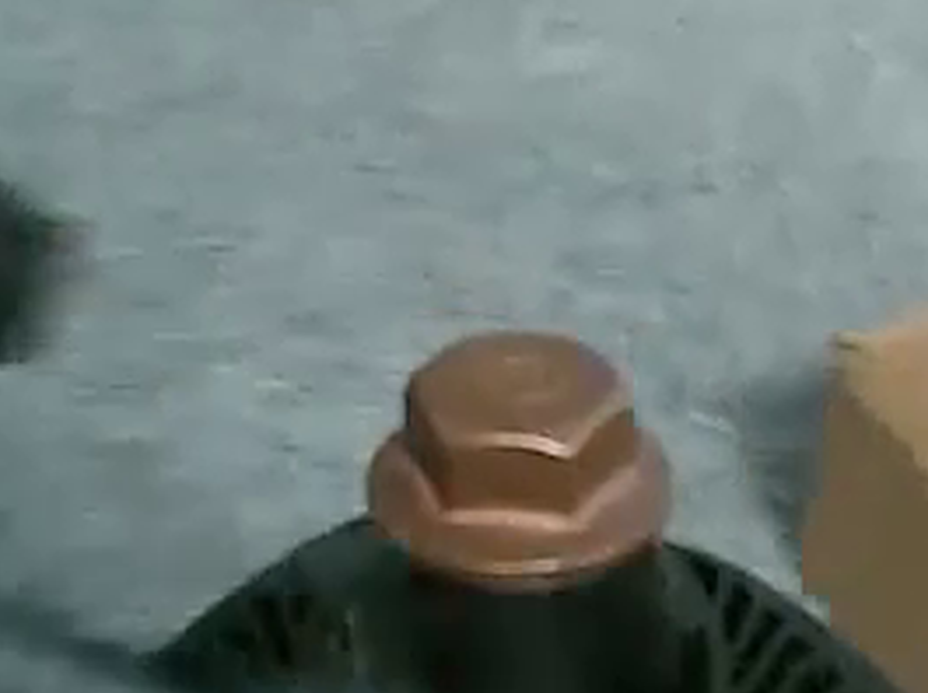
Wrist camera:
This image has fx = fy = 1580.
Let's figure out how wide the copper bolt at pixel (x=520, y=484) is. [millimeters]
19 mm
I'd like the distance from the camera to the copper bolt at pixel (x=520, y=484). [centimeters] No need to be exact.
10 cm
